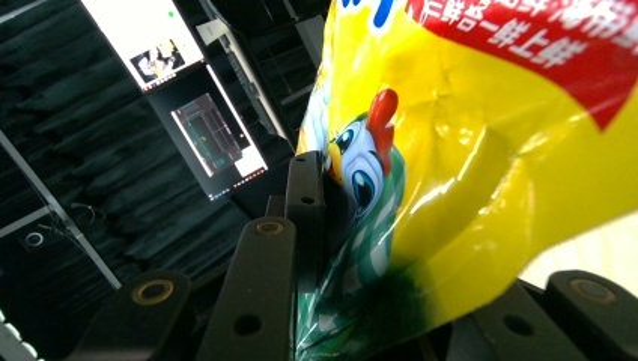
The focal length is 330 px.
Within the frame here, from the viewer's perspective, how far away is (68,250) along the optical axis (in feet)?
7.192

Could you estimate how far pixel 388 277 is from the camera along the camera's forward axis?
70 millimetres

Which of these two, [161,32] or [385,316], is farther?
[161,32]

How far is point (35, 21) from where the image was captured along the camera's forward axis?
1940 mm

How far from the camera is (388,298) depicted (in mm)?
71

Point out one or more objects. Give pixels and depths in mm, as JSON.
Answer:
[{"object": "bag", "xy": [467, 172], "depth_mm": 55}]

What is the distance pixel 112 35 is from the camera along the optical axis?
1.575 meters

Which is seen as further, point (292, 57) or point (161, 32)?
point (292, 57)

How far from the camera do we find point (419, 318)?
0.203 feet

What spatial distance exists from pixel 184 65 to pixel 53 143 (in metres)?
1.170

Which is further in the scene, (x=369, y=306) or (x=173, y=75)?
(x=173, y=75)

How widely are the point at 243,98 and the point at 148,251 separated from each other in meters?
1.363

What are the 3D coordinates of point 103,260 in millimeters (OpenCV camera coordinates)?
(-1525, 567, 2292)

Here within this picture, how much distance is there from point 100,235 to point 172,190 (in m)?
0.594

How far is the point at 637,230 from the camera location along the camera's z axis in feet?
0.813

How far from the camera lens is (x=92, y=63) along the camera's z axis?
201.8 cm

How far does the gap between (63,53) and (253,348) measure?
8.582ft

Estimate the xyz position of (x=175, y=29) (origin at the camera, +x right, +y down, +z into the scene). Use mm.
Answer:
(-710, -750, 1605)
